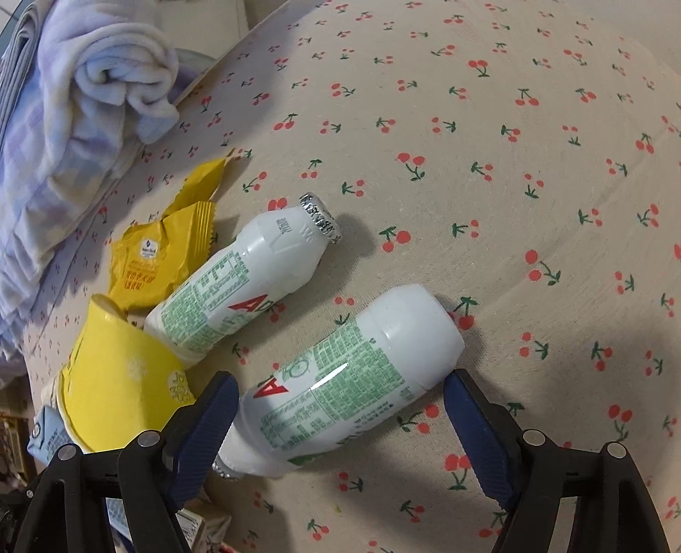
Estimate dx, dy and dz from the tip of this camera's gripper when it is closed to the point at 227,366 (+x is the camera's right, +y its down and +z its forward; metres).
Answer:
(-0.057, 0.005, 0.006)

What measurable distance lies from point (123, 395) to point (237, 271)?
74 mm

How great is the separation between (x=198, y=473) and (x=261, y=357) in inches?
2.70

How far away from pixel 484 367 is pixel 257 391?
0.280 ft

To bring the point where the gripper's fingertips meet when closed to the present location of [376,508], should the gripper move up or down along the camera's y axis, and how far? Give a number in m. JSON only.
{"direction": "down", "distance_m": 0.063}

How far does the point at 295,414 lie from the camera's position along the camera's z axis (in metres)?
0.093

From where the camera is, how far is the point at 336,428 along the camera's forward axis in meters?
0.092

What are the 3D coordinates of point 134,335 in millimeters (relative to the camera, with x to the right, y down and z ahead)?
(-86, 22, 102)

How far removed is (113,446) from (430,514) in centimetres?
14.0

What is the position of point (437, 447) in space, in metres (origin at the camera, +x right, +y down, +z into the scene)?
(0.039, 0.065, 0.099)

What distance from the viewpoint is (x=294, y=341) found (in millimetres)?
127

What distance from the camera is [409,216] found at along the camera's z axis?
11.9 centimetres

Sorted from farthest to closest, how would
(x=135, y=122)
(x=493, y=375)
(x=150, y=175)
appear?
(x=150, y=175) > (x=135, y=122) > (x=493, y=375)

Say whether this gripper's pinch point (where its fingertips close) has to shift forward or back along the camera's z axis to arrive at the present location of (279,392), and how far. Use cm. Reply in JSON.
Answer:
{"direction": "back", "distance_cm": 3.2}

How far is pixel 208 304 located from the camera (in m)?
0.110

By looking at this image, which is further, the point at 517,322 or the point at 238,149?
the point at 238,149

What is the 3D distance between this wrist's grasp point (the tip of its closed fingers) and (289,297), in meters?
0.038

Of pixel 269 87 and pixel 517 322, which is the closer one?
pixel 517 322

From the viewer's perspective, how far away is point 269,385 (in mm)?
101

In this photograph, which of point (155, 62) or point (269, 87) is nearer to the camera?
point (155, 62)

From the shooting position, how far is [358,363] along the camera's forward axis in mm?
90

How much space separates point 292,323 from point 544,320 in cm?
10.6

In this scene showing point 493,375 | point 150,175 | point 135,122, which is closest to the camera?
point 493,375

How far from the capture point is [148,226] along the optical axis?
0.160 meters

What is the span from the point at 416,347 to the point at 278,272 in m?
0.056

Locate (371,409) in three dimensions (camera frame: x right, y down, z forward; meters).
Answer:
(0.010, 0.041, 0.090)

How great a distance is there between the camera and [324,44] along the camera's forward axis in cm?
15.8
